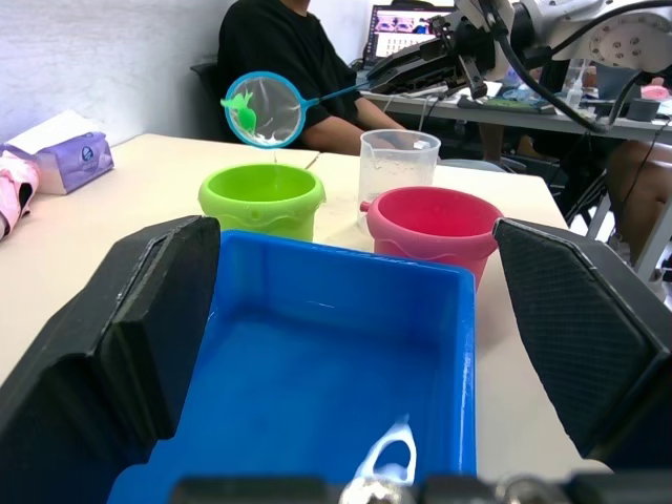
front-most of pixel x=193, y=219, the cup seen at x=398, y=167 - pixel x=193, y=219
